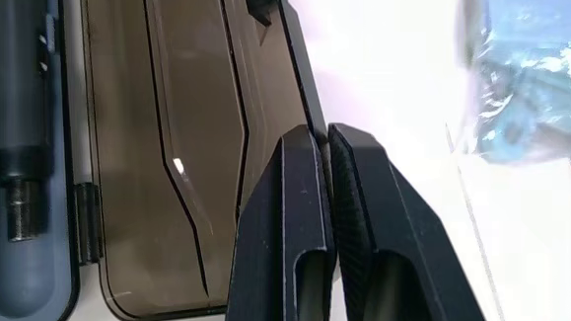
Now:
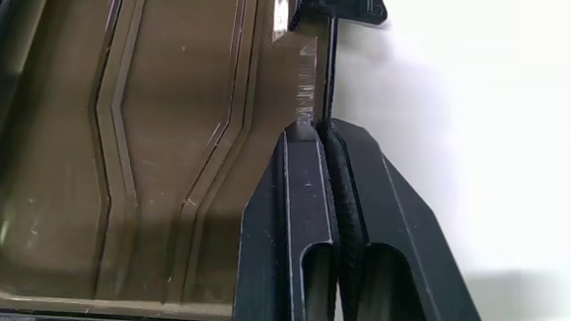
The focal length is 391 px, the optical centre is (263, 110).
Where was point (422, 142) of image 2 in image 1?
hidden
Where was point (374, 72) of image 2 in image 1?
hidden
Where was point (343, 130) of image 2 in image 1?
on the gripper
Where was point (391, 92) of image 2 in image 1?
hidden
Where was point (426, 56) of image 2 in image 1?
hidden
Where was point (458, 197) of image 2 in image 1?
hidden
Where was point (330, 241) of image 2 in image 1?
on the gripper
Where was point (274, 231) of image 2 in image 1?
on the gripper
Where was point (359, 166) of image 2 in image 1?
on the gripper
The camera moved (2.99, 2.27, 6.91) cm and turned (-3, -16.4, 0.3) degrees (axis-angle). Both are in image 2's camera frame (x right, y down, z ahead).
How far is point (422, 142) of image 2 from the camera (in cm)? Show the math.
Same point in image 1: hidden, so can't triangulate
Depth ≈ 12.3 cm
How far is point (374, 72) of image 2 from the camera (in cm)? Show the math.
Same point in image 1: hidden, so can't triangulate
Depth ≈ 12.9 cm
